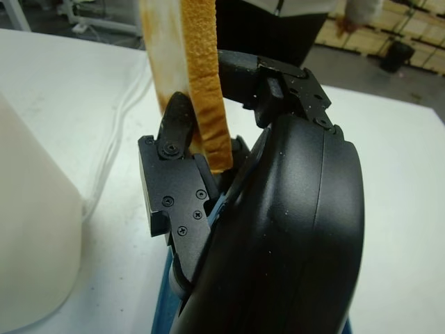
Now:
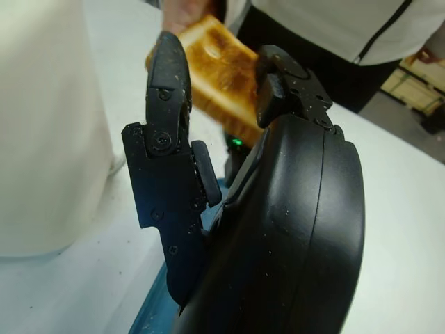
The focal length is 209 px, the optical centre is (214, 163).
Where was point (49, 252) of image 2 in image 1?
[47, 314]
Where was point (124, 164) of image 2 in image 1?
[97, 205]
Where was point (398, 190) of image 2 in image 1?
[365, 140]
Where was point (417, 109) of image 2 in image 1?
[372, 54]
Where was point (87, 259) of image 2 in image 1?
[85, 308]
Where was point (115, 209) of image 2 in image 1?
[99, 252]
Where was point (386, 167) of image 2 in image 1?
[349, 123]
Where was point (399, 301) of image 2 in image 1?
[394, 244]
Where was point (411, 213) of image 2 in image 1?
[383, 158]
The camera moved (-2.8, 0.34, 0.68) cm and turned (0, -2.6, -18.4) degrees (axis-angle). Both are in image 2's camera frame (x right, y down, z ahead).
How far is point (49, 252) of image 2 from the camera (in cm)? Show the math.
In image 1: (47, 314)
Lens distortion: too large to triangulate
Depth: about 16.1 cm
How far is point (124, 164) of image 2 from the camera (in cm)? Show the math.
In image 1: (97, 205)
Lens distortion: small
Corrected for the turn = (97, 205) rotated by (0, 2.6, 18.4) degrees = (102, 167)
Parallax in x = 102 - 124 = -22 px
Pixels from centre = 102 - 214 = -112 px
Depth = (focal length * move right - pixels from centre * move ahead) / parallax = (209 * (-2.8) - (-112) * 0.68) / (-22) = (-585.2 - (-76.16)) / (-22) = -509.04 / (-22) = 23.1 cm
